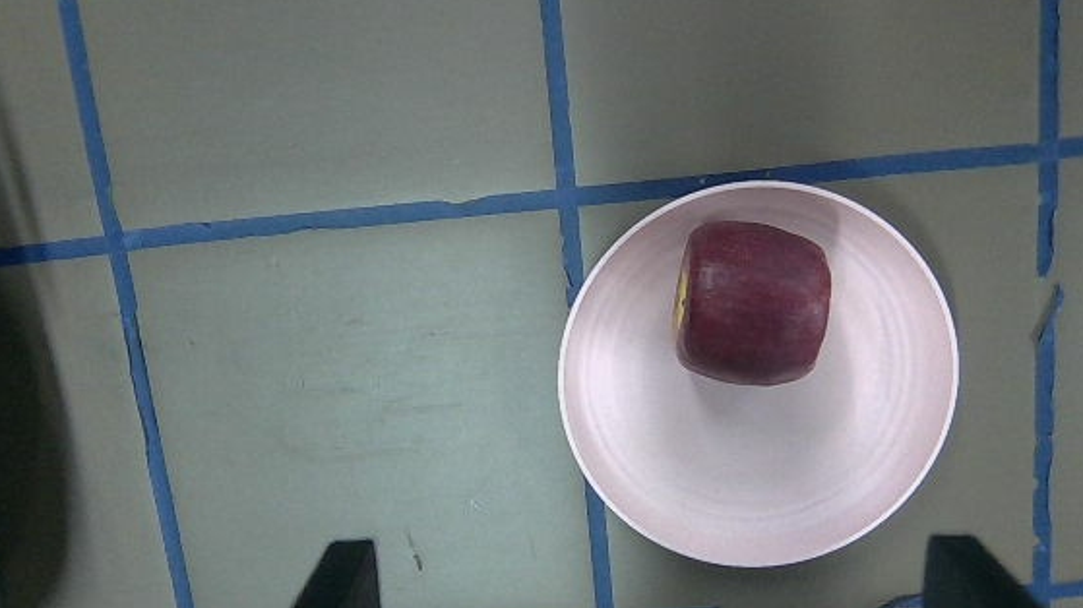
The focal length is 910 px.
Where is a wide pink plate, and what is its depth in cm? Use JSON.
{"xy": [725, 471], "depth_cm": 48.1}
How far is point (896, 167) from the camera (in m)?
0.451
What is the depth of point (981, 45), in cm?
43.8
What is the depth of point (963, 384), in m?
0.472
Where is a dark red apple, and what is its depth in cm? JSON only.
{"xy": [754, 281], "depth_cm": 39.1}
